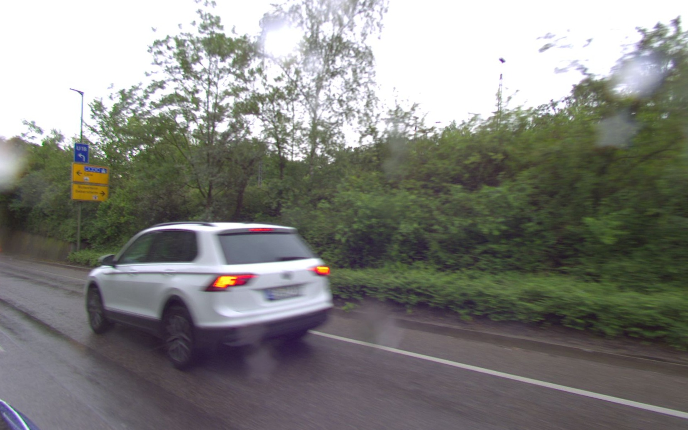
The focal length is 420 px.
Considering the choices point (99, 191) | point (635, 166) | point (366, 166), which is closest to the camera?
point (635, 166)

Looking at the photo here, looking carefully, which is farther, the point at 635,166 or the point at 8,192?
the point at 8,192

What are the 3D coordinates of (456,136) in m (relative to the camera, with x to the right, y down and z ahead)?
(2.84, -1.91, 10.37)

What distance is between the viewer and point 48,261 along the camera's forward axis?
892 inches

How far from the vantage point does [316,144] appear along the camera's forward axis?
41.4ft

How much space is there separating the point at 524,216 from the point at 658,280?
223 cm

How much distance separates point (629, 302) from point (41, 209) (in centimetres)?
3012

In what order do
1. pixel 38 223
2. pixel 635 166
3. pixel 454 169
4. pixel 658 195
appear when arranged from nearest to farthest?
1. pixel 658 195
2. pixel 635 166
3. pixel 454 169
4. pixel 38 223

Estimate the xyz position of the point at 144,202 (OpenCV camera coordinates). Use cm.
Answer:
(-884, -54, 1885)

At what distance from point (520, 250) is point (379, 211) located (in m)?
2.97

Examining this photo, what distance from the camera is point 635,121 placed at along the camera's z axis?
18.3 feet

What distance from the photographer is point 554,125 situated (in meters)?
8.88

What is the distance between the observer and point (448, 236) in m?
7.96

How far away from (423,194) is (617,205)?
169 inches

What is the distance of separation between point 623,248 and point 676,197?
1.04 meters

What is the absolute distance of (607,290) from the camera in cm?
523

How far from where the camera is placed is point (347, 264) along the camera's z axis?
3.88 m

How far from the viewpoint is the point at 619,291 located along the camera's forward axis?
5.07 metres

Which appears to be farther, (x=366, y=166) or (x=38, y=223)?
(x=38, y=223)

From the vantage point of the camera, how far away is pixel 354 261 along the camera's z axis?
4.00 m

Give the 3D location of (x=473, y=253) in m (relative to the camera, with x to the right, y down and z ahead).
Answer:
(2.37, 0.68, 7.46)

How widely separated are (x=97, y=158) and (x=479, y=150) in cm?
2228

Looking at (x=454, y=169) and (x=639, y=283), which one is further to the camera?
(x=454, y=169)
